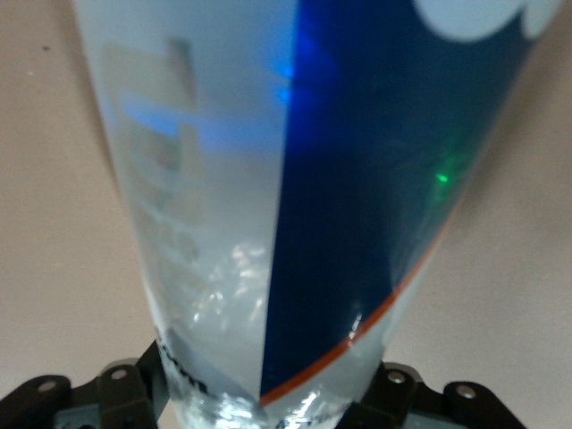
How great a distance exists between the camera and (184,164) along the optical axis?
0.10m

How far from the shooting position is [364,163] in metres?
0.10

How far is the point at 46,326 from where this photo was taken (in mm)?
199

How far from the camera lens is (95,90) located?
0.11 m

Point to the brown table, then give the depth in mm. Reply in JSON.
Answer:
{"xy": [54, 224], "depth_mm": 148}

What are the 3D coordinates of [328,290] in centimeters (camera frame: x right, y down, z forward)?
(1.3, 2.3, 11.0)

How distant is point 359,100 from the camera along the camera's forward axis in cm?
9.3

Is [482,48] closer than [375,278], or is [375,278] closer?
[482,48]

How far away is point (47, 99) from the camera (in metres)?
0.11

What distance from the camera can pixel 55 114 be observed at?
116 mm

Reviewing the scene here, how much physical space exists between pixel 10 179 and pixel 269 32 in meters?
0.12

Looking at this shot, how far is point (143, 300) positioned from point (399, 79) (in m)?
0.16

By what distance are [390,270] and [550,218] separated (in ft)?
0.21

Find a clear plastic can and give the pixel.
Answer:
[296, 206]

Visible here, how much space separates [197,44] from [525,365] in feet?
0.76

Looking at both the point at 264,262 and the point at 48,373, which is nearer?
the point at 264,262

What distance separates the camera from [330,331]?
107mm

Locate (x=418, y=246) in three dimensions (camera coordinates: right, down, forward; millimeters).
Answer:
(53, 11, 142)

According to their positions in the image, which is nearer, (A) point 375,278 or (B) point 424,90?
(B) point 424,90
